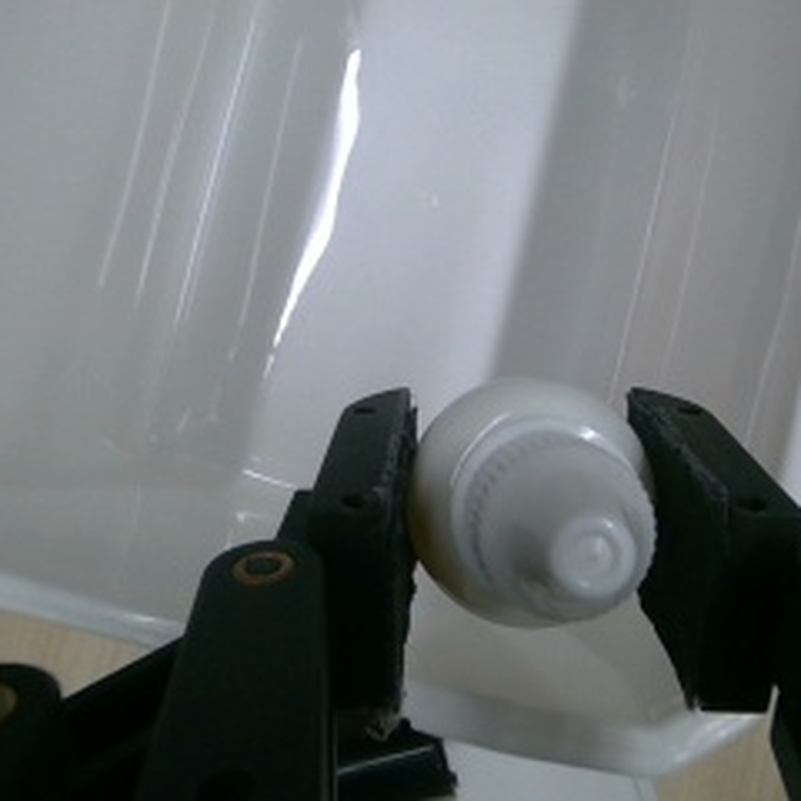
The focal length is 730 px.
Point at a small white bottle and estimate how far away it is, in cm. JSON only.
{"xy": [528, 502], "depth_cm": 8.1}
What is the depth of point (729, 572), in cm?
7.5
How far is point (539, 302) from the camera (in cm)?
24.2
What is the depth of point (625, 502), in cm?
7.9
